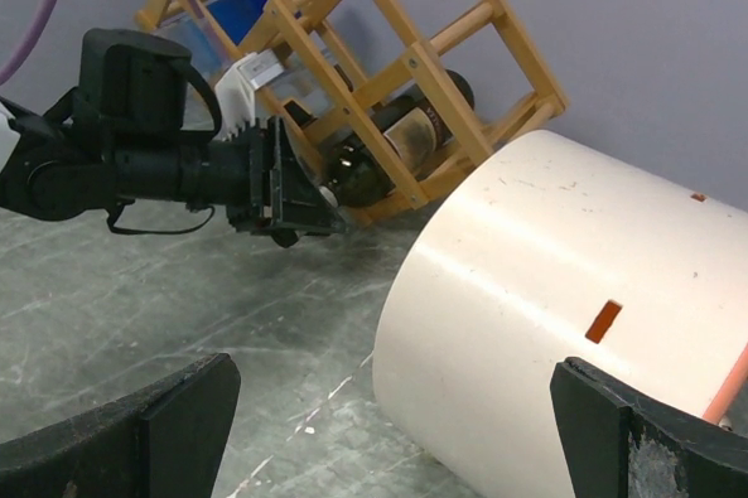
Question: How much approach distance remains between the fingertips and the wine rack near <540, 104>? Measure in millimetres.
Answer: Close to 389 millimetres.

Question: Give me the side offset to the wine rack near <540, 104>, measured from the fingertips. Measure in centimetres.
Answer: It comes to 12.2 centimetres right.

